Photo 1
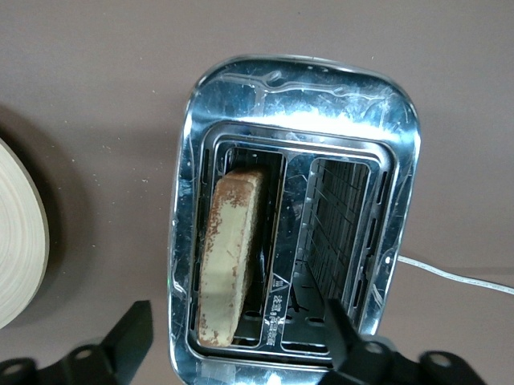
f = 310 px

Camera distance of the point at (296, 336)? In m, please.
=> Approximately 0.237 m
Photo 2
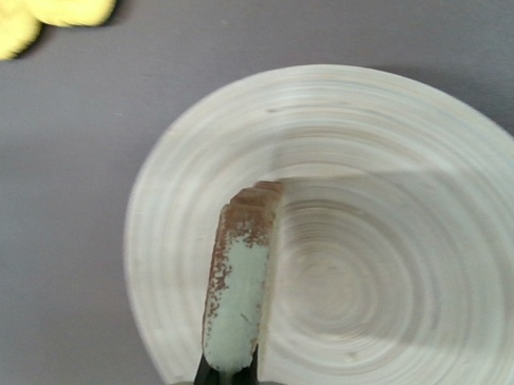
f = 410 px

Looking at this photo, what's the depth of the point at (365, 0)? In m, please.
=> Approximately 0.247 m
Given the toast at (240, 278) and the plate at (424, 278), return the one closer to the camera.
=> The toast
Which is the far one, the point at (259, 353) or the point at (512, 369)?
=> The point at (512, 369)
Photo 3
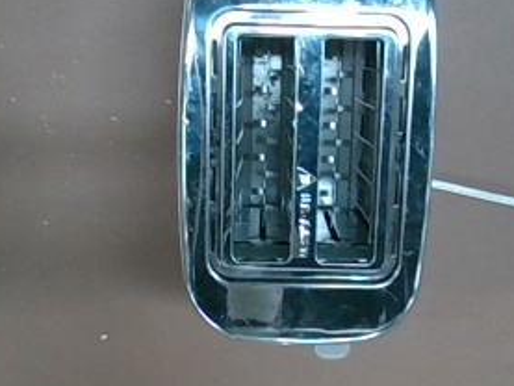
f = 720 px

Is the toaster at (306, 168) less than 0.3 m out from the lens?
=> Nope
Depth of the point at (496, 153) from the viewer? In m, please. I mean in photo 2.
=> Approximately 0.201 m
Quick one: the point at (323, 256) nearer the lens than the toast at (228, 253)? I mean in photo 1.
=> Nope
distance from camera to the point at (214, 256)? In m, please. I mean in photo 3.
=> Approximately 0.451 m
